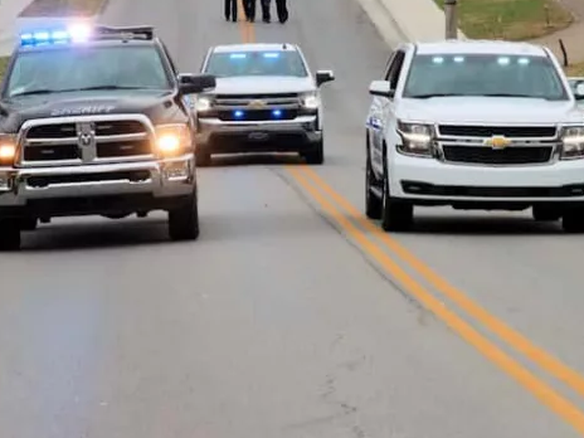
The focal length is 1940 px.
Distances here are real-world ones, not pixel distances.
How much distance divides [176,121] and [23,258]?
1936 millimetres

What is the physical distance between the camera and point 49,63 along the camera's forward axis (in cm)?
1945

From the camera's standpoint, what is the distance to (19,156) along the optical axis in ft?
59.1

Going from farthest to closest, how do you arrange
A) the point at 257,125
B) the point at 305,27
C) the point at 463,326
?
the point at 305,27 > the point at 257,125 > the point at 463,326

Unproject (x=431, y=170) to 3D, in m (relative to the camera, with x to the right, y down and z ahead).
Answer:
(1.32, -0.46, 18.36)

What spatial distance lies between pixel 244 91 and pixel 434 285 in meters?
16.3

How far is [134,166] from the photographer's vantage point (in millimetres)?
18094

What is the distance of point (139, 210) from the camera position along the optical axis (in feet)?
60.6

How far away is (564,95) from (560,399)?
9.91m

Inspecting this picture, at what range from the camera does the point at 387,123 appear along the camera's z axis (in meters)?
19.2

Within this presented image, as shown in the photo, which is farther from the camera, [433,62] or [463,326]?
[433,62]

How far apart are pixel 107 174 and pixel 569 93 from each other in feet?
15.7

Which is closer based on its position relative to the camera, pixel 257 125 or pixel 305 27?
pixel 257 125

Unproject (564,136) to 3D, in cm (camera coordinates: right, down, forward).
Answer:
(261, -79, 1848)

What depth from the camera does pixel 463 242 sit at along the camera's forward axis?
60.2 ft

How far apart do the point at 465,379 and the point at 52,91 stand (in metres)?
9.41

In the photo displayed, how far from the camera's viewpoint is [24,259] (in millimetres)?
18168

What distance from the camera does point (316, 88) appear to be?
31210mm

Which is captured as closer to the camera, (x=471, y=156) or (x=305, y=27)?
(x=471, y=156)

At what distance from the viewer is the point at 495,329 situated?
41.0 ft

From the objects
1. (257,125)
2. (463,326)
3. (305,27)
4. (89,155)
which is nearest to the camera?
(463,326)

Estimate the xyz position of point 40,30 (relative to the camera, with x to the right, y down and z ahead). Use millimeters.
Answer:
(-2978, -2232, 23014)

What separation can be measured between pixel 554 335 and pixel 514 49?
321 inches
